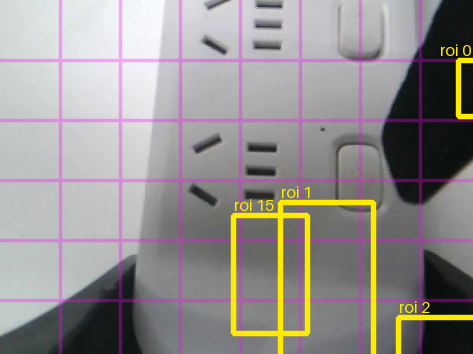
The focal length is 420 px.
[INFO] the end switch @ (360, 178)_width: 0.01 m
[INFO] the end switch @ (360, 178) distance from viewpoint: 0.10 m
